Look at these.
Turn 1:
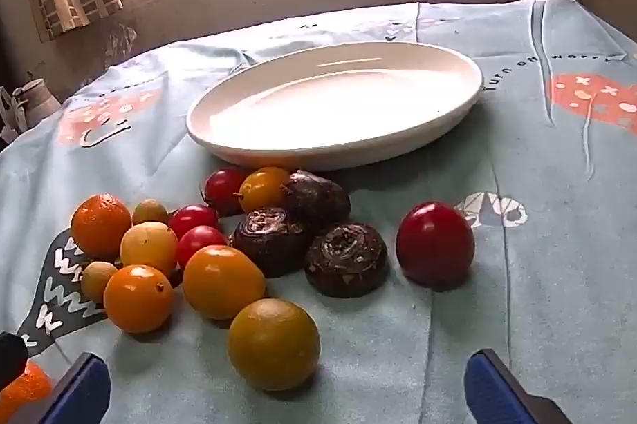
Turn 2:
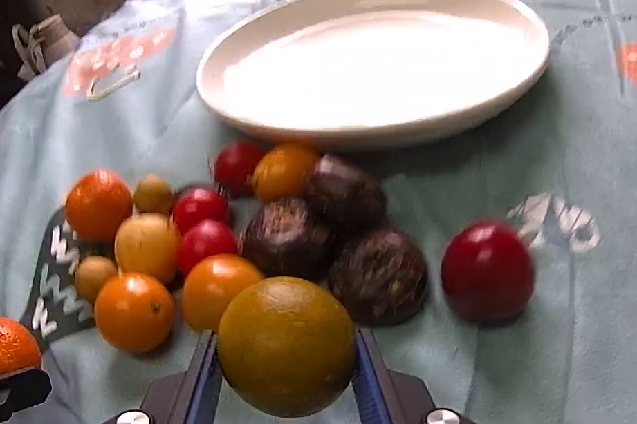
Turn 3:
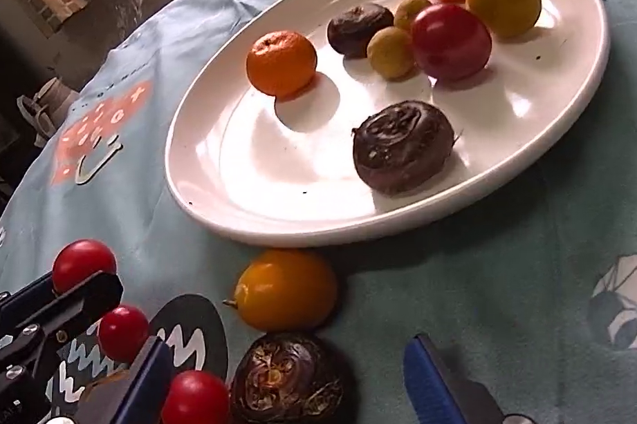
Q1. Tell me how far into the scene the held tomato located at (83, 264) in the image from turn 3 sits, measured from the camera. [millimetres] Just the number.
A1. 175

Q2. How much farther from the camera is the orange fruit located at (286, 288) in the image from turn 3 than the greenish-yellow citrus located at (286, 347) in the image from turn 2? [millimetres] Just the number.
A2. 48

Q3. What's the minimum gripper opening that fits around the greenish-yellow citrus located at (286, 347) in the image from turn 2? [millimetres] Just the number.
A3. 37

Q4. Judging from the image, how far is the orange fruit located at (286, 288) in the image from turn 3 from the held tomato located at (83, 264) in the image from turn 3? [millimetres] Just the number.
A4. 94

